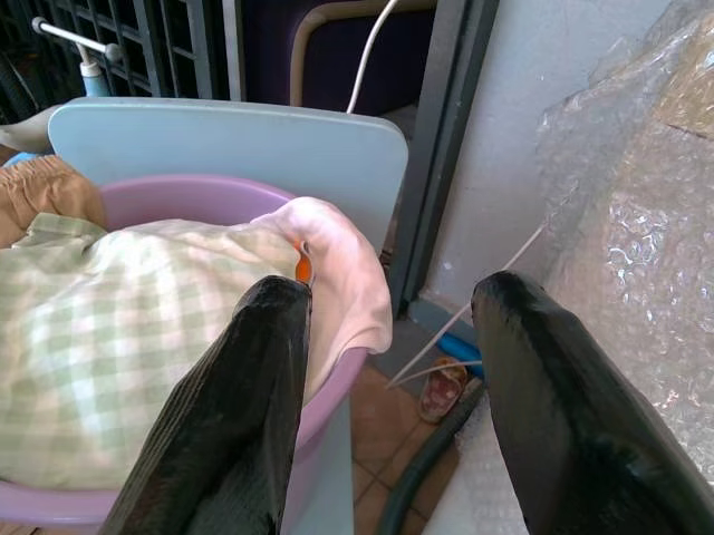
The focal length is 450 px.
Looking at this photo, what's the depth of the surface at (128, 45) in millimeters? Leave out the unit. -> 1258
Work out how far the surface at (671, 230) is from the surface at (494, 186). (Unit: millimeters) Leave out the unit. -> 693
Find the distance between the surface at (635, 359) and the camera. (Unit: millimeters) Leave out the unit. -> 215
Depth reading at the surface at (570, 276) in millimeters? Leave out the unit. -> 254
